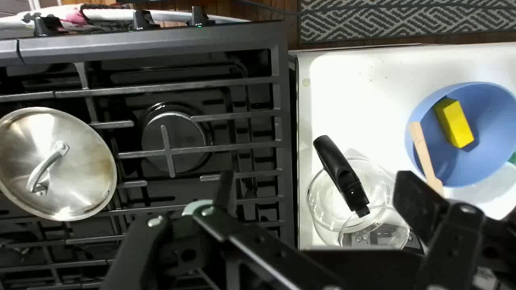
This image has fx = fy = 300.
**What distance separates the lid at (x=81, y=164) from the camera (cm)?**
46.0 centimetres

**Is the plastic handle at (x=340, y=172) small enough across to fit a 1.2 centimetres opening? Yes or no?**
no

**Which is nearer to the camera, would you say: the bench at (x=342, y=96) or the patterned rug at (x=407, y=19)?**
the bench

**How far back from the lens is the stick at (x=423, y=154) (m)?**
0.457 metres

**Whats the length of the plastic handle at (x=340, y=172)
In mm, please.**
132 millimetres

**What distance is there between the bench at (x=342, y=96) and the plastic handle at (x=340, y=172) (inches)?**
5.6 inches

